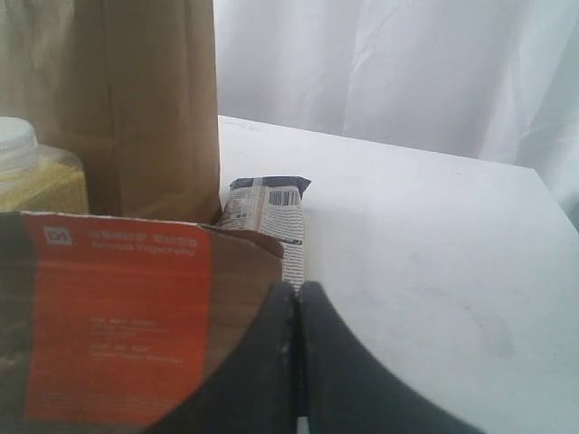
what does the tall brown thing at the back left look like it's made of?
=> It looks like brown kraft paper or thin cardboard.
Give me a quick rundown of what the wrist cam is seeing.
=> A white table with a few items grouped on the left: a tall brown paper-looking item, a brown item with a big red-orange label, a container with a white lid, and a small packet behind them. The right side of the table is clear, with a pale curtain-like backdrop behind it. A dark, blurry gripper part pokes in at the bottom.
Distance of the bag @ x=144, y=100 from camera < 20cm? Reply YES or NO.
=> NO
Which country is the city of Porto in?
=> Porto is in Portugal.
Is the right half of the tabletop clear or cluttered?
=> It's clear, nothing is sitting on it.
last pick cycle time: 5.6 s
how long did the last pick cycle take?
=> The last pick cycle took 5.6 s.
